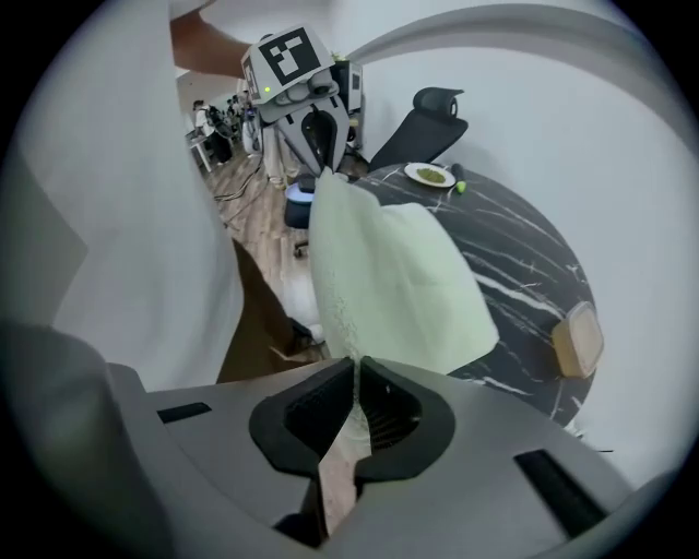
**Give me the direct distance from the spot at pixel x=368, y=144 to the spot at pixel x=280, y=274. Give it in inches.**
79.1 in.

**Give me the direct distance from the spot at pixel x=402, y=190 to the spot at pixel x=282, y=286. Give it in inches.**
36.6 in.

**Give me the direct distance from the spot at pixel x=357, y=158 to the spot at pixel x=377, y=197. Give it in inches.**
99.1 in.

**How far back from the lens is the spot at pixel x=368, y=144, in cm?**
181.7 cm.

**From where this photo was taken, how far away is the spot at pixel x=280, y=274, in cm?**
108.7 cm.

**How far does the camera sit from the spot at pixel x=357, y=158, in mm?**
2241 mm.

